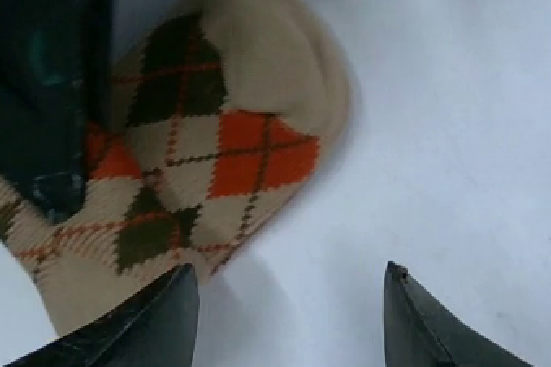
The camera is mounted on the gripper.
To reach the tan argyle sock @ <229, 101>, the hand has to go left.
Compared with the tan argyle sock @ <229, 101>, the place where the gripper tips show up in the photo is lower.
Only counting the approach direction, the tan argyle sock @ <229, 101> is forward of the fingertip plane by 8.3 cm.
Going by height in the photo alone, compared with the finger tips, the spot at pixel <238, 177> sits higher.
